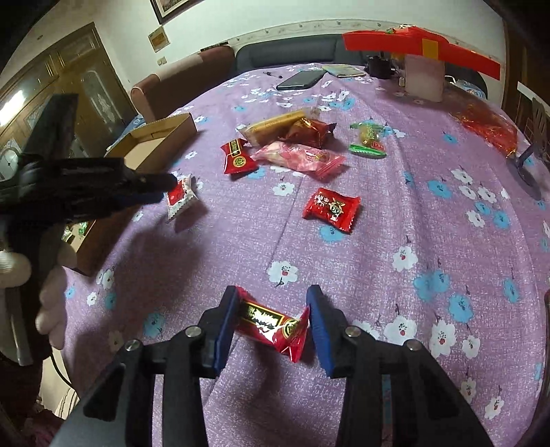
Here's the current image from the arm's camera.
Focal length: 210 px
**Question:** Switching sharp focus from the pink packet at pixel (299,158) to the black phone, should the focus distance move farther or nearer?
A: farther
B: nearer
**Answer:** A

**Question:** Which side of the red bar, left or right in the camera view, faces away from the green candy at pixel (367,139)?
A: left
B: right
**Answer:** A

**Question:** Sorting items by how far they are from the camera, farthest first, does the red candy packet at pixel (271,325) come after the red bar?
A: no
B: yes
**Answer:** B

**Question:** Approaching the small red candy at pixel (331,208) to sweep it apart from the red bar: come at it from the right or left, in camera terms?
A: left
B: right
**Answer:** A

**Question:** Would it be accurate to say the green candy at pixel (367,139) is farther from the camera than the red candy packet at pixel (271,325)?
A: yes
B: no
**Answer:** A

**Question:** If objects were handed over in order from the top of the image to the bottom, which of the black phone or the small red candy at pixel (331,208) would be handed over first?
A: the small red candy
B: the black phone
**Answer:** B

